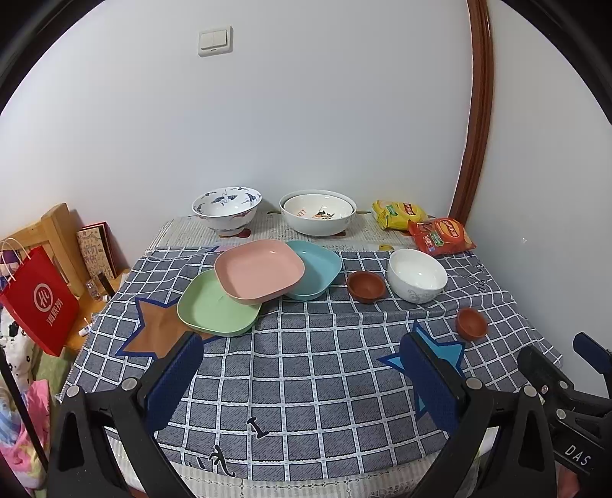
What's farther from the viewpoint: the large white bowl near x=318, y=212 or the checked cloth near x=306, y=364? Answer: The large white bowl.
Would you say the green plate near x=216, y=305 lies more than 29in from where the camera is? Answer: No.
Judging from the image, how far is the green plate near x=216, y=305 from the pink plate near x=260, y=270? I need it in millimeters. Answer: 100mm.
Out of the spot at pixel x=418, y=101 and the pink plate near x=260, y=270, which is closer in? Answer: The pink plate near x=260, y=270.
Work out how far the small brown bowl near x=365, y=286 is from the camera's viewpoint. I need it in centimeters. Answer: 42.6cm.
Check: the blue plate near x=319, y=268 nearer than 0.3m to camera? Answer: No.
